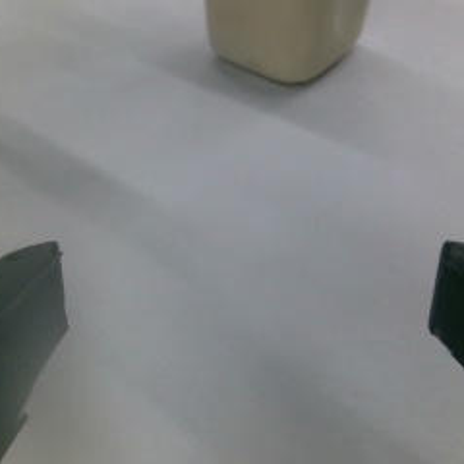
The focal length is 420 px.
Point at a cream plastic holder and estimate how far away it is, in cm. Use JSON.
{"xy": [283, 37], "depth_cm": 22.5}
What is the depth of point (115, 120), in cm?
24.4
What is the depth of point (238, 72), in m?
0.266
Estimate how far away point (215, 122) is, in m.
0.237
